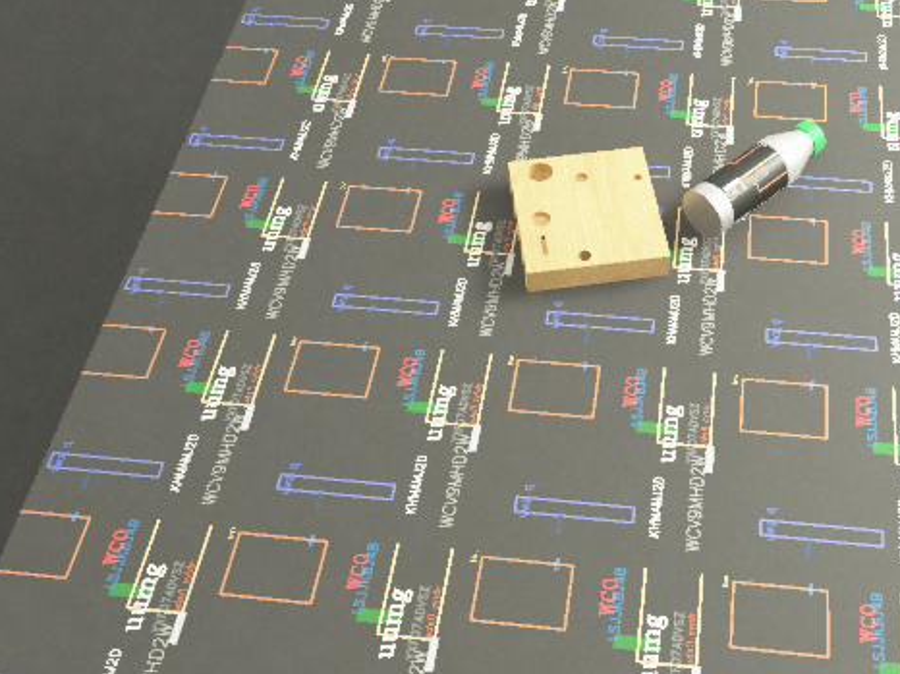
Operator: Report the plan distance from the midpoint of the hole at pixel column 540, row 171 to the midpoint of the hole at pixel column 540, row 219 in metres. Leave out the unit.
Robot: 0.06
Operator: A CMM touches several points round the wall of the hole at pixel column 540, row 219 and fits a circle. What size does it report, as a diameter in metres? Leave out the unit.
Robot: 0.02
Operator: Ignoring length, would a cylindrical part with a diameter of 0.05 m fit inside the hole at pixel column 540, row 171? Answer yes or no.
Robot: No
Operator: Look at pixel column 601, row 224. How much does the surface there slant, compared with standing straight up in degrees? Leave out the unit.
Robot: 90
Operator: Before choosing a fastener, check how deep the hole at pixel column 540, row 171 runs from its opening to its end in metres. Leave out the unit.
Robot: 0.01
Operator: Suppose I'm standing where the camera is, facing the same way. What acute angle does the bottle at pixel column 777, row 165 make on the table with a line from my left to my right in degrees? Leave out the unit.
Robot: 39
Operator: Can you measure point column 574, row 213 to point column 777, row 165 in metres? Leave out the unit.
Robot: 0.18
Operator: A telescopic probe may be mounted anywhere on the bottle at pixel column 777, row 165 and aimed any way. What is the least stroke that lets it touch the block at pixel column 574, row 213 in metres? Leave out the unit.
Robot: 0.02
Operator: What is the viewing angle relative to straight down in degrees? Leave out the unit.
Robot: 39
